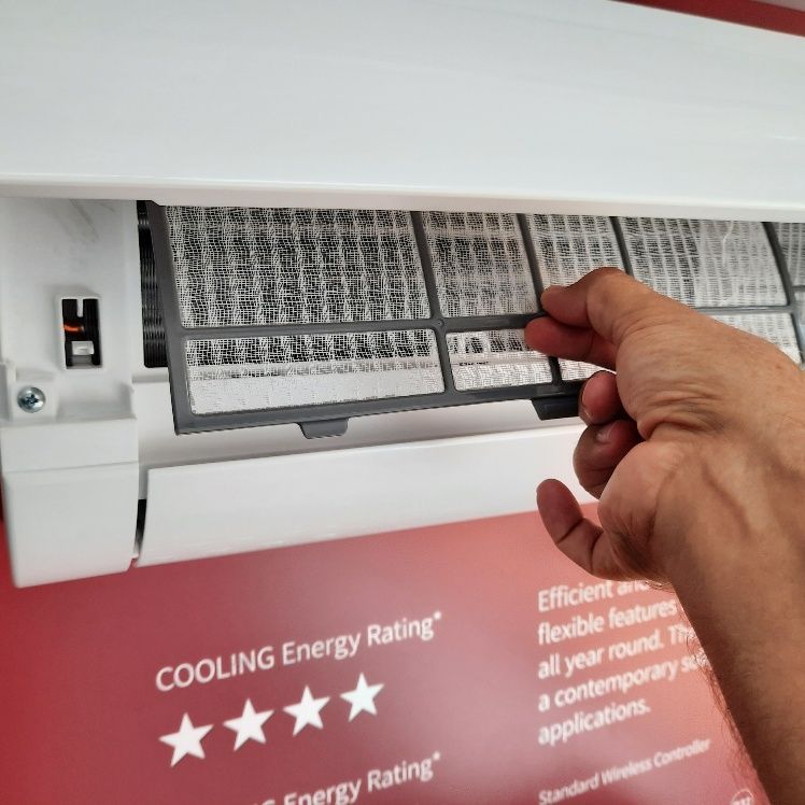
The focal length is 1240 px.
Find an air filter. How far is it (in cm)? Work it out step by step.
Pixel: (415, 306)
Endpoints: (152, 327), (803, 290)
Apparent size = sqrt((803 - 152)**2 + (327 - 290)**2) = 652 px
Physical size ~ 31.0 cm
Depth = focal length * physical size / apparent size = 1240 * 31.0 / 652 = 59.0 cm
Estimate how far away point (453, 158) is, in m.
0.50
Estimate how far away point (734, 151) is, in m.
0.56
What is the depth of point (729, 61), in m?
0.58
